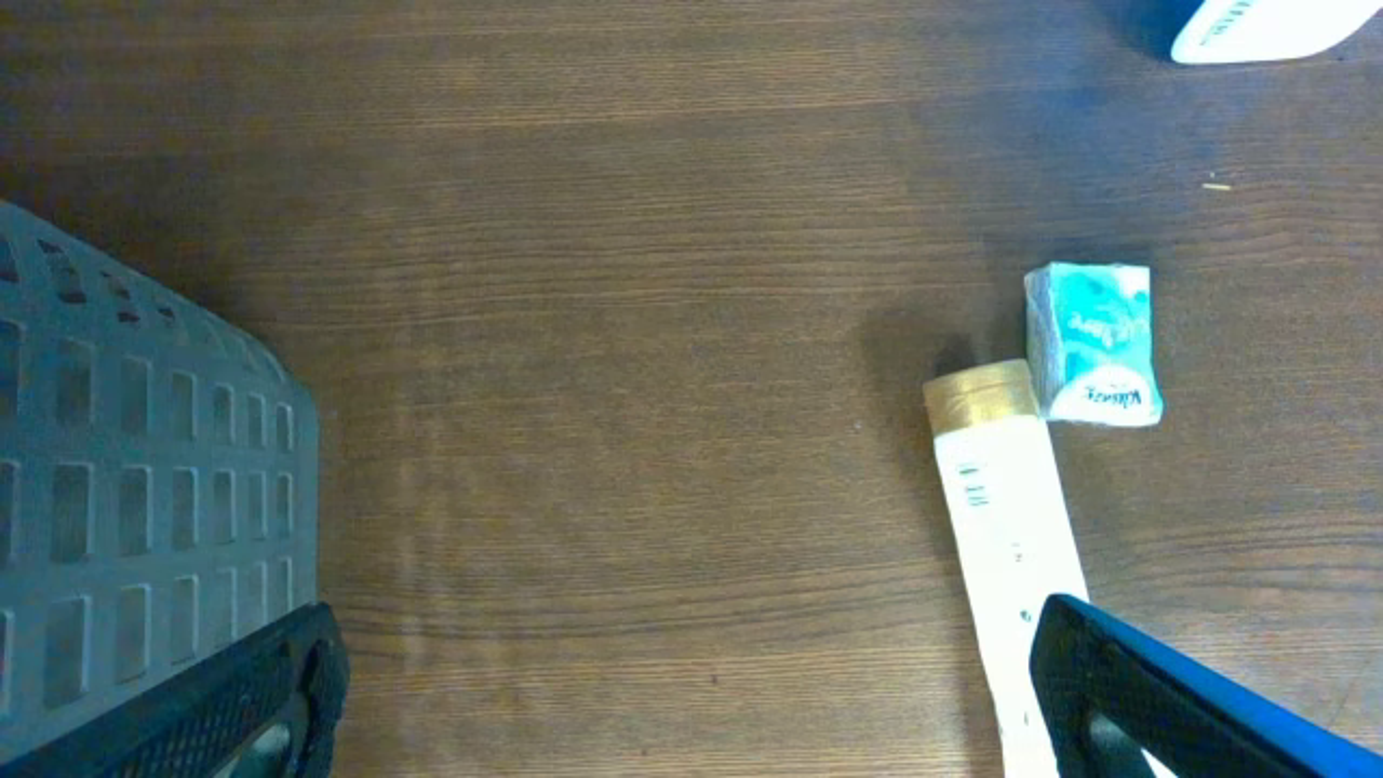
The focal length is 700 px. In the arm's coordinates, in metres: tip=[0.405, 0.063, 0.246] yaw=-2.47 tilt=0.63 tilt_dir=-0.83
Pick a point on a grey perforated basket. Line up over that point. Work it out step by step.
Grey perforated basket: pixel (156, 411)
Where the gripper would land: (716, 547)
Error right in the image ≈ -0.175 m
Error up in the image ≈ 0.046 m
Image right, in the arm's axes = (cos(yaw), sin(yaw)) = (cos(-2.47), sin(-2.47)) = (-0.783, -0.622)
Image up, in the arm's axes = (-sin(yaw), cos(yaw)) = (0.622, -0.783)
Move = error right × image right + error up × image up = -0.175 × (-0.783, -0.622) + 0.046 × (0.622, -0.783) = (0.166, 0.073) m
Goal = tip + move = (0.405, 0.063) + (0.166, 0.073) = (0.571, 0.136) m
Distance to move = √(0.166² + 0.073²) = 0.181 m
Lined up before moving (within 0.02 m)? 0.181 ≥ 0.02, so no
